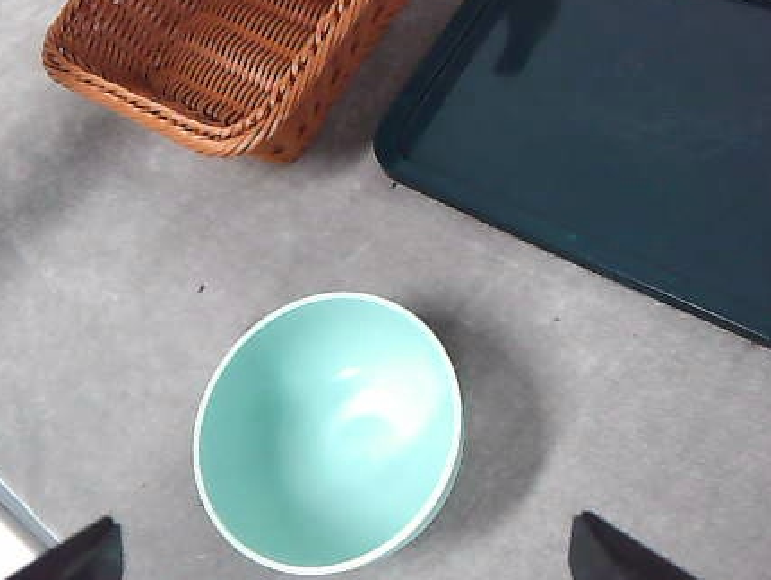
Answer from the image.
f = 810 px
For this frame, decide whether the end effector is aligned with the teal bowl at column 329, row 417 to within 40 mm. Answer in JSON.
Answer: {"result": false}
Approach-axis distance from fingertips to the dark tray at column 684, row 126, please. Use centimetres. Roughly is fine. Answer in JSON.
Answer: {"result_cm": 28}
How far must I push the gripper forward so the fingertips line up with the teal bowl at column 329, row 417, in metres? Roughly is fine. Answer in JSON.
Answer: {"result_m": 0.24}
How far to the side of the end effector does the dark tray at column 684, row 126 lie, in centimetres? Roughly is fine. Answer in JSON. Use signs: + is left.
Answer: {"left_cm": -16}
